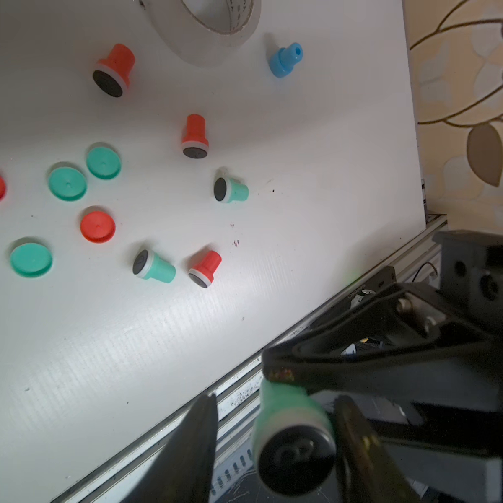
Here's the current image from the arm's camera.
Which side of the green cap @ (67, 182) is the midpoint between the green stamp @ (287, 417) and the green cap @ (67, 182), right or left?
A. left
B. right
B.
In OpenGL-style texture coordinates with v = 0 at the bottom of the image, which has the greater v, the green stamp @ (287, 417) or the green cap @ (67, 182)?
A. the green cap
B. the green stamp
A.
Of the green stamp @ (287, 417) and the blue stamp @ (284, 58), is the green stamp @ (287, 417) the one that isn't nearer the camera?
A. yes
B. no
B.
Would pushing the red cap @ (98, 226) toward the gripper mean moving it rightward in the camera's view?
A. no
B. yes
B.
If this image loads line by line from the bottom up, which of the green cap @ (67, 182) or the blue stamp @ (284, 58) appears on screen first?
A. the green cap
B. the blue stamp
A.
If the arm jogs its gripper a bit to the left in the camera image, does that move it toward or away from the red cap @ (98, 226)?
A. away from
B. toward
B.
